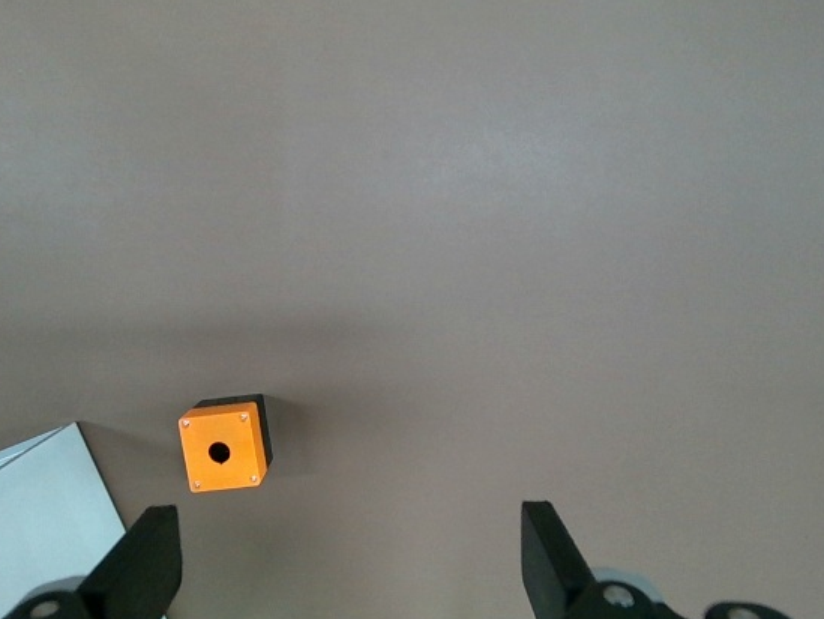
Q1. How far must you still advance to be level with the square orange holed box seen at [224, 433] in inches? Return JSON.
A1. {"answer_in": 15.7}

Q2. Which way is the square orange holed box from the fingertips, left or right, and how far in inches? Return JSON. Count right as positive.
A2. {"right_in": -5.8}

